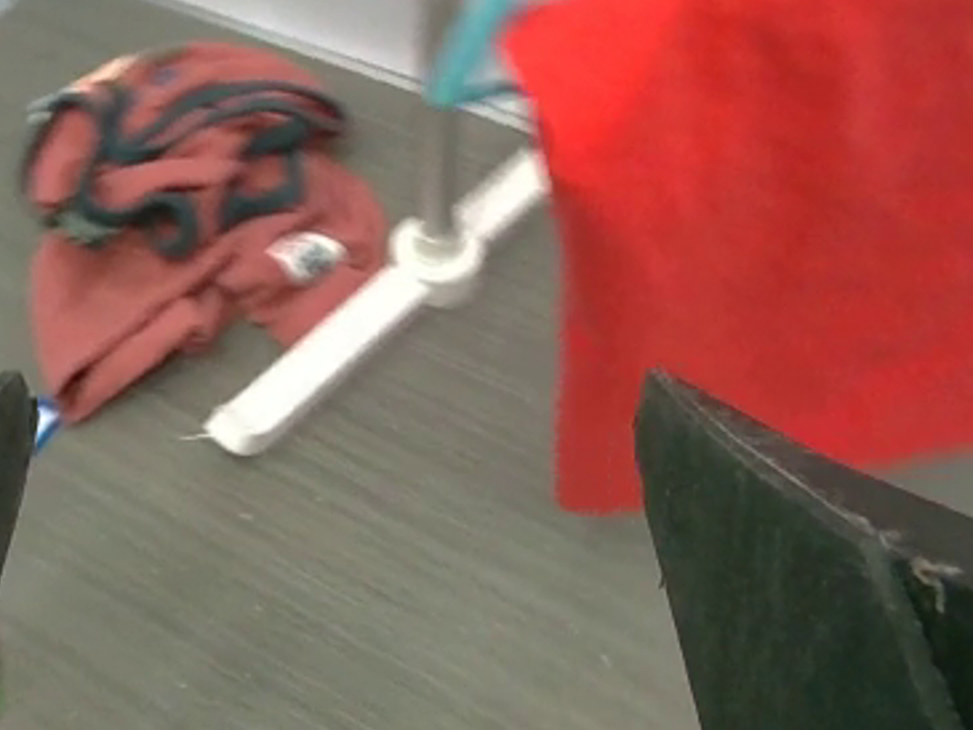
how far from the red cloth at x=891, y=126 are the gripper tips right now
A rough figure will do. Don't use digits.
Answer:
Twenty-one centimetres
